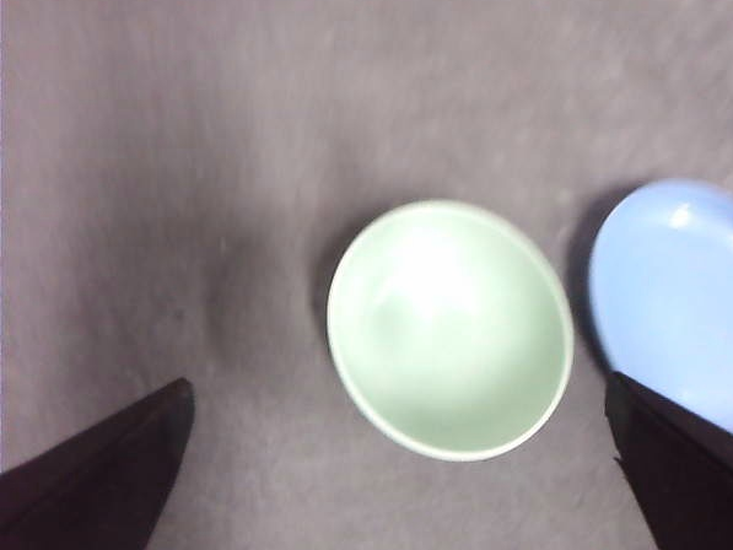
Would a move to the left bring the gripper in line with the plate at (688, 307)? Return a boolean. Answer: False
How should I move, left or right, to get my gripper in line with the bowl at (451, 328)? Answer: Right.
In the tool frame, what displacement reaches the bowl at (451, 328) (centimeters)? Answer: 3.0 cm right; 9.3 cm down; 20.6 cm forward.
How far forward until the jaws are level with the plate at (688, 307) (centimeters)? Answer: 26.4 cm.
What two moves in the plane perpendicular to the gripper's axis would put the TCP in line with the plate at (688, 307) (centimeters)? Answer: 20.7 cm right; 10.6 cm down.
